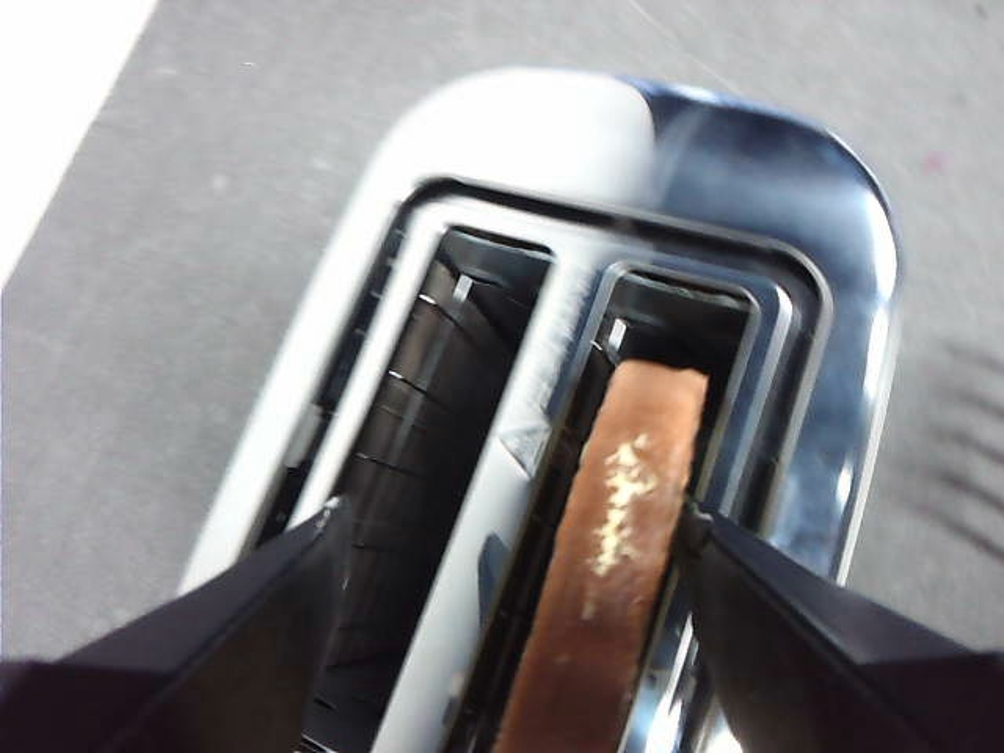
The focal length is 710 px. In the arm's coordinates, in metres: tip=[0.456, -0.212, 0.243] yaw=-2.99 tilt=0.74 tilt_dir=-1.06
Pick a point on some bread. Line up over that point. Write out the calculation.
Bread: pixel (576, 675)
Where the gripper would land: (662, 578)
Offset right in the picture ≈ 0.010 m (as if seen from straight overhead; perspective puts the point's pixel left of the landing spot)
Offset up in the picture ≈ -0.027 m
Picture right, in the arm's axes = (cos(yaw), sin(yaw)) = (cos(-2.99), sin(-2.99)) = (-0.989, -0.151)
Picture up, in the arm's axes = (-sin(yaw), cos(yaw)) = (0.151, -0.989)
Move = offset right × picture right + offset up × picture up = 0.010 × (-0.989, -0.151) + (-0.027) × (0.151, -0.989) = (-0.014, 0.025) m
Target = tip + move = (0.456, -0.212) + (-0.014, 0.025) = (0.442, -0.187) m
Distance to move = √((-0.014)² + 0.025²) = 0.029 m
Already lined up (within 0.02 m)? 0.029 ≥ 0.02, so no
